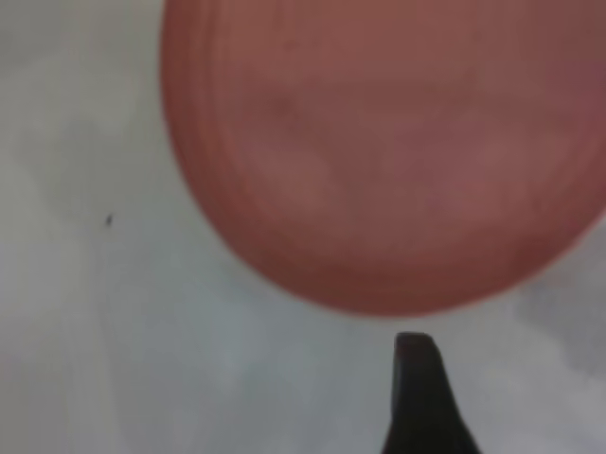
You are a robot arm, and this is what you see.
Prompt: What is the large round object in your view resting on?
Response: The round object is resting on a pale grey surface.

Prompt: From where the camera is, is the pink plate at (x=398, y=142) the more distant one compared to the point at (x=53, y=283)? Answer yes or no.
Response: no

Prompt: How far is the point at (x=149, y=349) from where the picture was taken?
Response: 318mm

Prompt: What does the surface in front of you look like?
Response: A pale grey, blotchy surface

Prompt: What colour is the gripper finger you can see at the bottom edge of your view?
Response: Black

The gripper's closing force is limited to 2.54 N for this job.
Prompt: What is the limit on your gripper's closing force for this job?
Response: My gripper's closing force is limited to 2.54 N.

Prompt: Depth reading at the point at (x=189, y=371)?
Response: 305mm

